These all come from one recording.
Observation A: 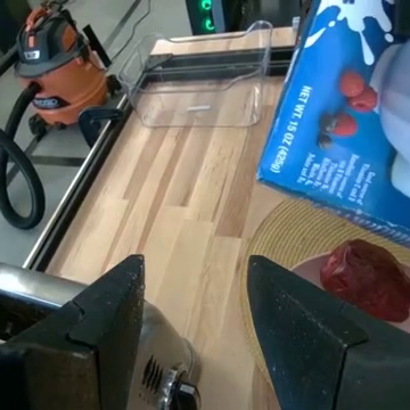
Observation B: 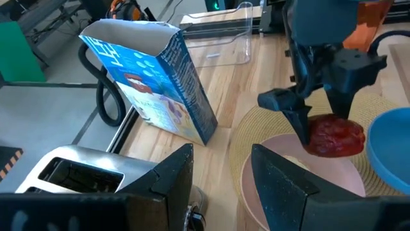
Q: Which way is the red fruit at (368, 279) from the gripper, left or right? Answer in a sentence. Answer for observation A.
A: To reach the red fruit at (368, 279), the hand has to go right.
